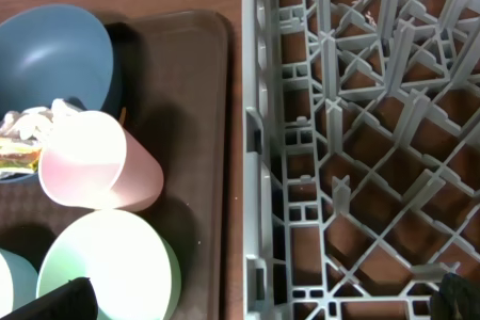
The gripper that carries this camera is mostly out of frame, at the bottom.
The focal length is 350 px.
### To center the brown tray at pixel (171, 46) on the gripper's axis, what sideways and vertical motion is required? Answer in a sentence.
You'd move 0.100 m left and 0.047 m up.

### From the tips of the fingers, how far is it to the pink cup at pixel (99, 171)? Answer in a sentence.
The gap is 0.249 m.

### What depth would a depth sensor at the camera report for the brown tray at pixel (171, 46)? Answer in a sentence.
That's 0.381 m.

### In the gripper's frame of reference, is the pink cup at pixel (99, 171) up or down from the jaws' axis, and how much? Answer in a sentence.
The gripper should go 0.046 m down.

